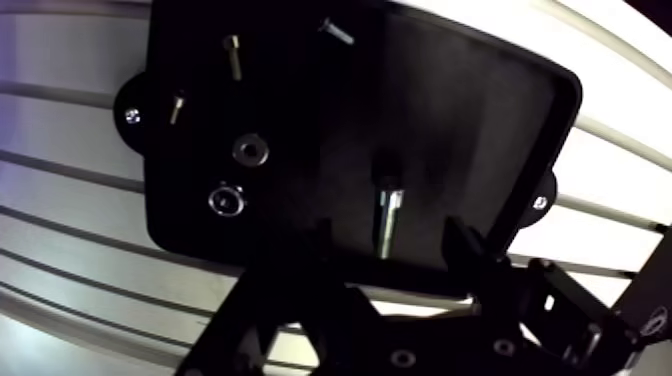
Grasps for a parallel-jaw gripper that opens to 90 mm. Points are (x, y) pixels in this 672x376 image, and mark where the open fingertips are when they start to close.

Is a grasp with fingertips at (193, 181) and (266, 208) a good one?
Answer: Yes

